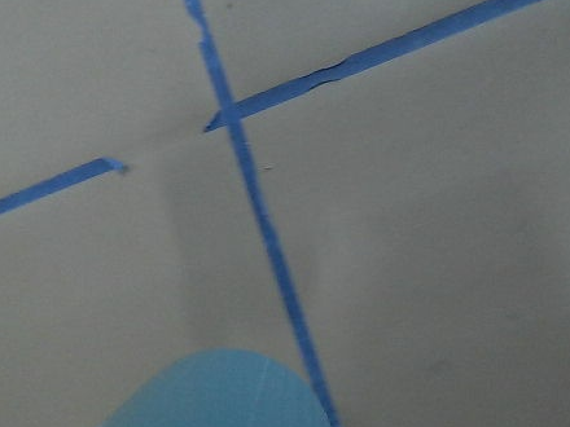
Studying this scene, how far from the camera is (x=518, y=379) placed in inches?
12.39

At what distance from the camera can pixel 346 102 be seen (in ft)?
1.084

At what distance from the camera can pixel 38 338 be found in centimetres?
40.8

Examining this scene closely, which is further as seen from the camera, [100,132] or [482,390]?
[100,132]

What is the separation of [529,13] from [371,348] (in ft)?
0.638

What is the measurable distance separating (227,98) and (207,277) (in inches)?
4.24

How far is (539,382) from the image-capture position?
1.022 ft

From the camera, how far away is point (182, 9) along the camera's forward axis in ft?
1.167

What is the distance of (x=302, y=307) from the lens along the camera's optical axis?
0.348m

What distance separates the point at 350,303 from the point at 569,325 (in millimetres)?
114

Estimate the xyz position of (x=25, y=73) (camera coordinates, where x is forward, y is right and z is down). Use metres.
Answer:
(0.393, -0.168, -0.091)

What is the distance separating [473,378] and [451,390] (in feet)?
0.045

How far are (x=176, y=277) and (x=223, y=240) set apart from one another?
0.132 ft

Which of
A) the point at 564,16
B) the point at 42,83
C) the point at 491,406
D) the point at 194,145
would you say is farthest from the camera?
the point at 42,83

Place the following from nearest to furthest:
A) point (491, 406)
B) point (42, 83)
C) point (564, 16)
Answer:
point (564, 16) → point (491, 406) → point (42, 83)

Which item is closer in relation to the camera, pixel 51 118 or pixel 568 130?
pixel 568 130

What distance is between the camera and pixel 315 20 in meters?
0.332

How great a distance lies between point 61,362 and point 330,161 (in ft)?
0.755

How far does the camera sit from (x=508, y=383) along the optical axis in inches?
12.46

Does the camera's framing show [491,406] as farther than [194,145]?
No

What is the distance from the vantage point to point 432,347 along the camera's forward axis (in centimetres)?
32.7

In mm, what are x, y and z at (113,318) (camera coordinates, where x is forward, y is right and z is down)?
(388, -111, 69)

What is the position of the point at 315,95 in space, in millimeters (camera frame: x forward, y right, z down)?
(336, 17, -66)
